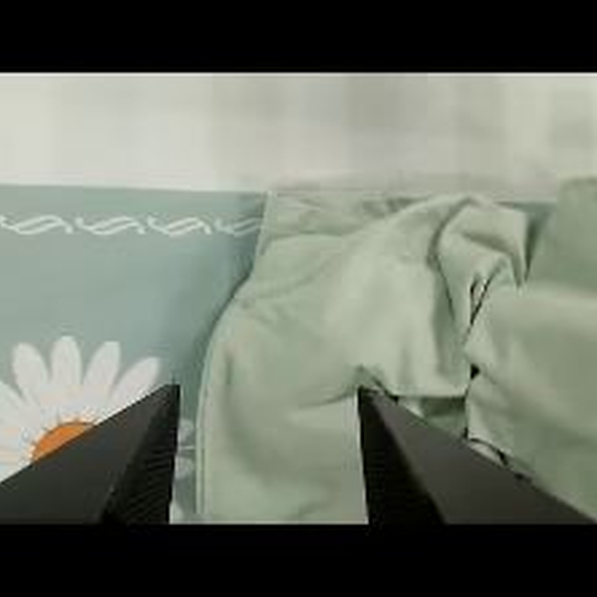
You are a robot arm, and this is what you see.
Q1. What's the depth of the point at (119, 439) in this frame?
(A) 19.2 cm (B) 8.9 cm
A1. B

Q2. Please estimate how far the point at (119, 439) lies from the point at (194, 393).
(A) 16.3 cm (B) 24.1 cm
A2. B

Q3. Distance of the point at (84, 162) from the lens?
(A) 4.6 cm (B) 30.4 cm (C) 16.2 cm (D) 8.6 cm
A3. B

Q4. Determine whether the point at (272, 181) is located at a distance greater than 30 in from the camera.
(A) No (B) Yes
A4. A

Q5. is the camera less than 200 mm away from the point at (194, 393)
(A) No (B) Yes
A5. A

